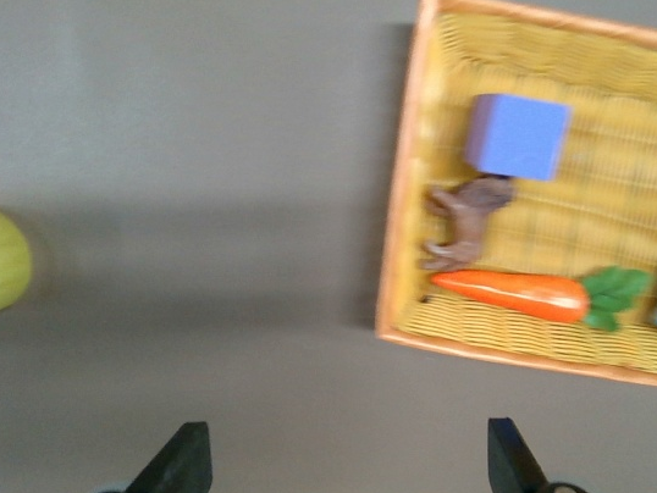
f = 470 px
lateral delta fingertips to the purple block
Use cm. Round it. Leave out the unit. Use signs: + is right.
12

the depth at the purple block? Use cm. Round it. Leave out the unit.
37

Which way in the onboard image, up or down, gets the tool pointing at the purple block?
up

